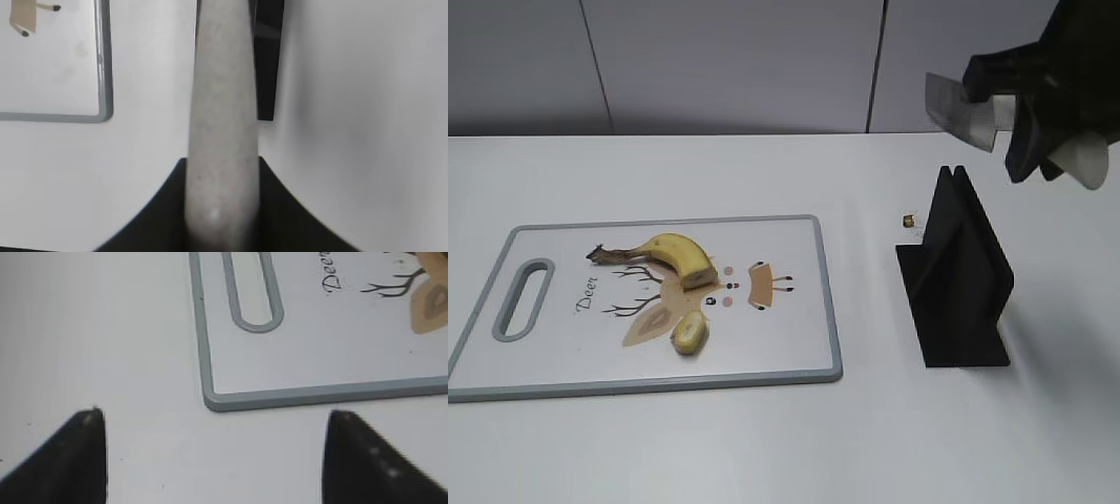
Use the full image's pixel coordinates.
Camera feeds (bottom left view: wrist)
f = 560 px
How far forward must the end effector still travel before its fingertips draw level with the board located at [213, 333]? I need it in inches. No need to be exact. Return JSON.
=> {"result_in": 11}
